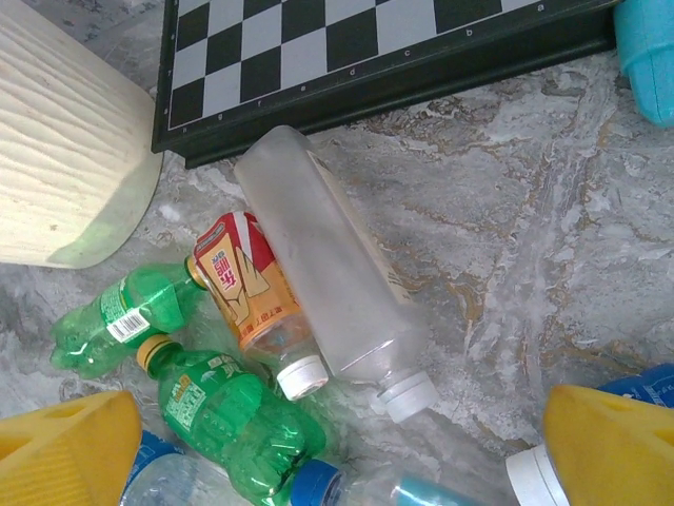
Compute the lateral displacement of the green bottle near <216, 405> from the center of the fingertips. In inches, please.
left: 3.1 in
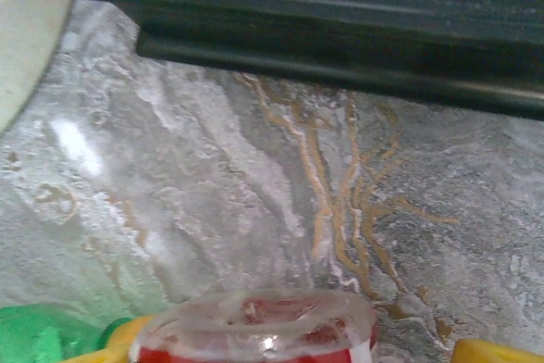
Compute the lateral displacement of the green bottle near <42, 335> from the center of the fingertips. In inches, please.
left: 3.1 in
